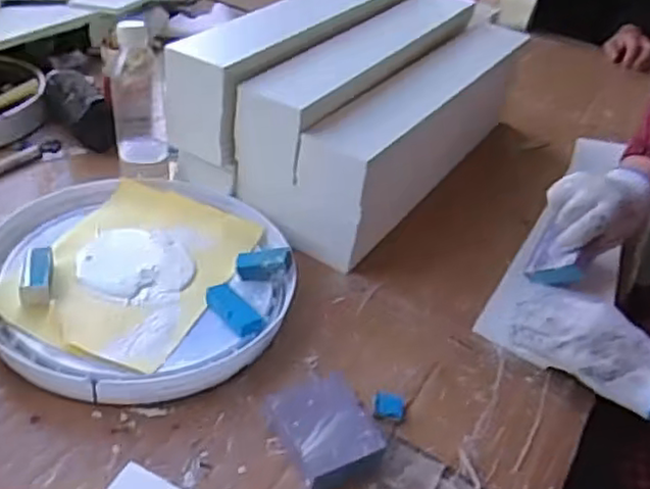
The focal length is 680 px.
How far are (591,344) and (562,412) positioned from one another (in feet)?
0.232

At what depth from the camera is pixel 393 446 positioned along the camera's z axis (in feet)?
1.942

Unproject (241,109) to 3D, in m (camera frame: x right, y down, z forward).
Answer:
(-0.091, -0.147, 0.729)

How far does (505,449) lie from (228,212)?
38.4 cm

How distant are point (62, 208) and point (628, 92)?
1.161 meters

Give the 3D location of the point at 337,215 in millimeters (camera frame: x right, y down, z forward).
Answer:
(13, -31, 736)

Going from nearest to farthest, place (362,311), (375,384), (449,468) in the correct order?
(449,468) → (375,384) → (362,311)

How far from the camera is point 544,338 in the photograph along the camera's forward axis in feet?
2.231

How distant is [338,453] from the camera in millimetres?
543

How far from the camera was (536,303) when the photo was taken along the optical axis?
71.5cm

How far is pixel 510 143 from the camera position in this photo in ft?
3.496

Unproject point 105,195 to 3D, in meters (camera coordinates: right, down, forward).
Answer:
(-0.251, -0.056, 0.764)

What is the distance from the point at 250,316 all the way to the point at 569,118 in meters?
0.840

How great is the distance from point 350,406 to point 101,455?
207 mm

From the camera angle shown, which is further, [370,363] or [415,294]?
[415,294]

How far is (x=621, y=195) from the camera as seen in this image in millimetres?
746

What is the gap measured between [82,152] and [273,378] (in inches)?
18.33

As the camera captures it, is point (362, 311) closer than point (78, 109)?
Yes

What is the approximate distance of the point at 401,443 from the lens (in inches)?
23.42

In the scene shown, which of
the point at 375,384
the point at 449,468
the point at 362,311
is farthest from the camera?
the point at 362,311

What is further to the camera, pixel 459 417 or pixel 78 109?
pixel 78 109

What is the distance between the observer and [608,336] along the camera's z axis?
25.68 inches

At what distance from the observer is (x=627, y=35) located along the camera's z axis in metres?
1.508
